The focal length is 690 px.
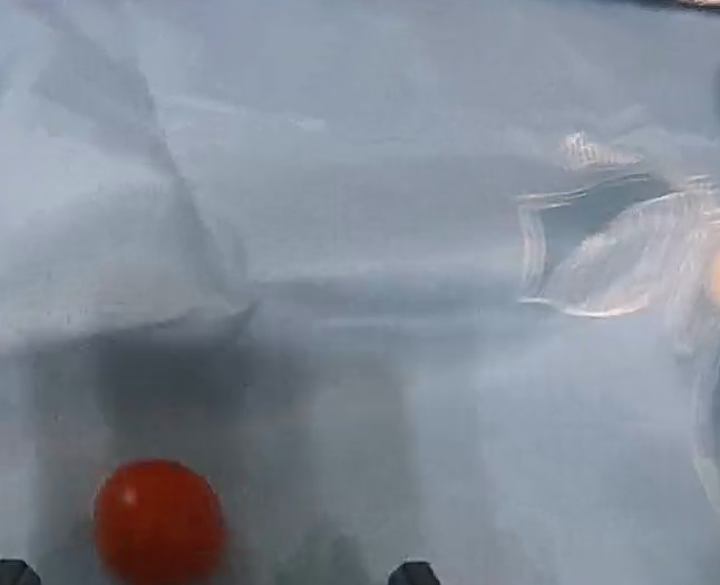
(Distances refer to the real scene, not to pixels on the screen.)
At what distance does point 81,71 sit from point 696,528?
0.811 ft

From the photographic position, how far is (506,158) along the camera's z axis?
0.268 metres

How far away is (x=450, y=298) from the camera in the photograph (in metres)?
0.180

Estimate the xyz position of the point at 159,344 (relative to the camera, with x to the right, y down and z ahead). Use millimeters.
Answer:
(-43, 11, 145)

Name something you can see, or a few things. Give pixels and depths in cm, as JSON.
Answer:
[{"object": "small red tomato", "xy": [159, 525], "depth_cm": 12.3}, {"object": "blue flowered cloth", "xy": [110, 175], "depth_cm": 17.3}]

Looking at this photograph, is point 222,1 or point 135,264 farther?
point 222,1

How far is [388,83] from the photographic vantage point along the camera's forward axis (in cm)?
29.3

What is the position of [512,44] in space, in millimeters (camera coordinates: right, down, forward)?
(88, -138, 357)

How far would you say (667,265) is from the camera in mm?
214

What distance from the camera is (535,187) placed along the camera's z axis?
255 mm

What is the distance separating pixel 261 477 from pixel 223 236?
6.0cm

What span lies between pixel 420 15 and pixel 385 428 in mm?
274

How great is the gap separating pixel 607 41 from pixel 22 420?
1.331 ft

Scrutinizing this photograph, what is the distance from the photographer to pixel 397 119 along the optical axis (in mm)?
268

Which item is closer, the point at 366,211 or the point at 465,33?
the point at 366,211

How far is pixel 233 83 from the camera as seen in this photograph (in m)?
0.263

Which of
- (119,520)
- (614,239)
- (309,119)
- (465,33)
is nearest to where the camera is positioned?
(119,520)

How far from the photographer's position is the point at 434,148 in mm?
257
